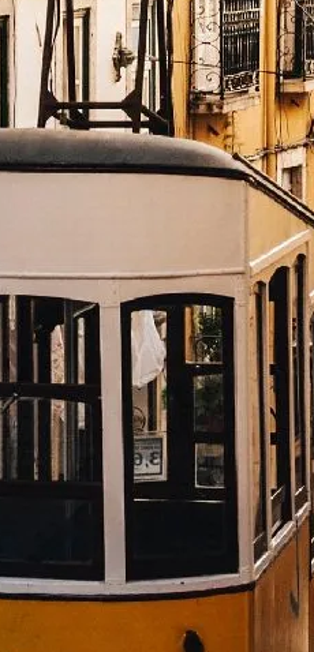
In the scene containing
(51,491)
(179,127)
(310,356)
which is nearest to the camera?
(51,491)

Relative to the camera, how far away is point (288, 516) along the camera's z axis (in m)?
9.61

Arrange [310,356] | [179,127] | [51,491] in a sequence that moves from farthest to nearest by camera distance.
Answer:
[179,127] → [310,356] → [51,491]

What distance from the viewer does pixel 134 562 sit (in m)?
8.56

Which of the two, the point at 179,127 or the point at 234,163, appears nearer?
the point at 234,163

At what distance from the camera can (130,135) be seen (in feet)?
28.9

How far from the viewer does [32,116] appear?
18570 mm

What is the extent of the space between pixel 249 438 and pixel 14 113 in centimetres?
990

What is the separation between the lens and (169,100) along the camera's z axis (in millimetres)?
10152

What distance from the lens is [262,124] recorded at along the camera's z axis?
26.6m

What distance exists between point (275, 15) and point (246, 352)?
18545 mm

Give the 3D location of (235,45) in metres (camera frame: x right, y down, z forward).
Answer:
(0.73, -2.61, 24.07)

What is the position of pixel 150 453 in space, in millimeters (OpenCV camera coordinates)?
(-21, 427, 8703)

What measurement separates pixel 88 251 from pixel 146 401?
0.55m

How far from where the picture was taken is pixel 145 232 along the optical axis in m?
8.63

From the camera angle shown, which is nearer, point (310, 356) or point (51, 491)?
point (51, 491)

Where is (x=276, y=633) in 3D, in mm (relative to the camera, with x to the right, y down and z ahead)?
(423, 1089, 9208)

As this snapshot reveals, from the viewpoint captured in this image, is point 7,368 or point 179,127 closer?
point 7,368

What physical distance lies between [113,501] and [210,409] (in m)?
0.48

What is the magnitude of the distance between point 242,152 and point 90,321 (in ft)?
56.5

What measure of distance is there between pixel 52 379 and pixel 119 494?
1.50 feet

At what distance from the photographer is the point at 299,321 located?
32.1ft

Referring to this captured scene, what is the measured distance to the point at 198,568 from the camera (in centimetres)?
863
